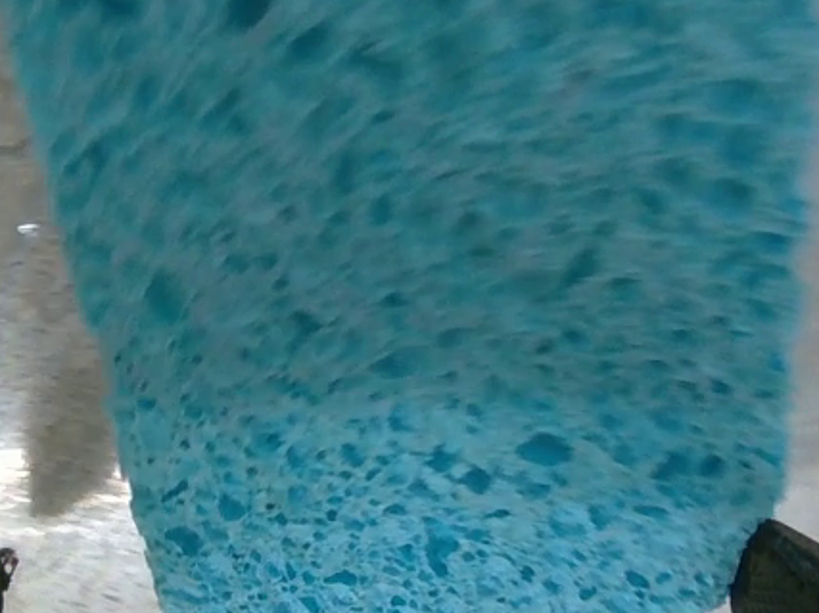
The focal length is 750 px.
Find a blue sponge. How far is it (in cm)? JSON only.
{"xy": [426, 119], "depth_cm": 8.0}
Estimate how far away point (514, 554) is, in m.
0.10
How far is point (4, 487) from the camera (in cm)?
10.3
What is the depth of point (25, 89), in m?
0.08
